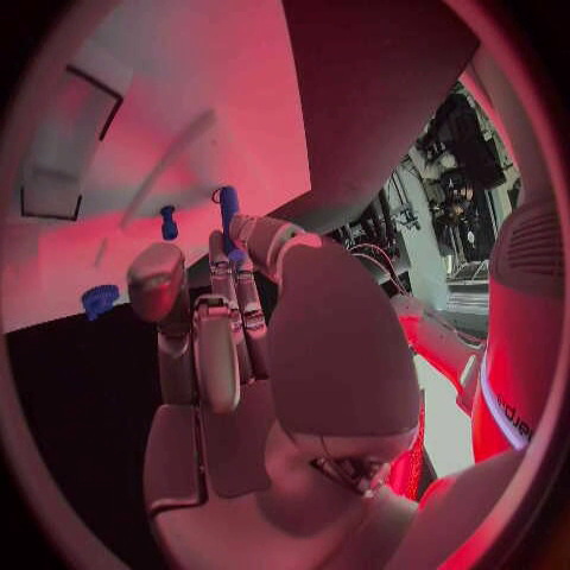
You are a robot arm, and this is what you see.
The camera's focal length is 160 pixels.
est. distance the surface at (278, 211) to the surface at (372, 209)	40.7 cm.
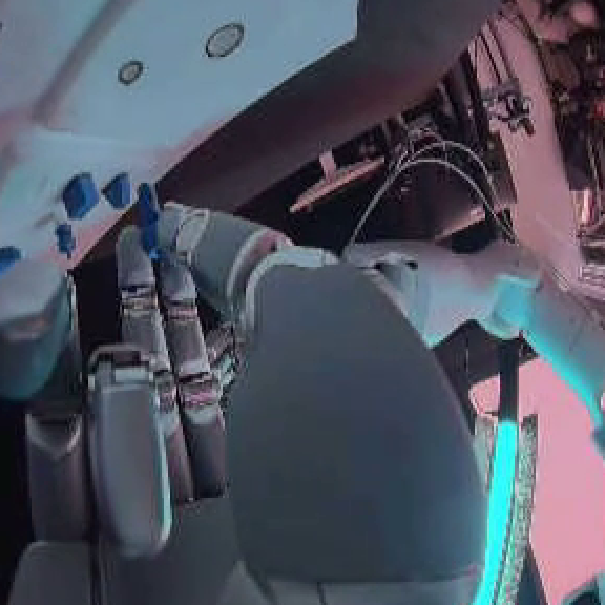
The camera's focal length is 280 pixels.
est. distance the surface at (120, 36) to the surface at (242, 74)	10.2 cm.
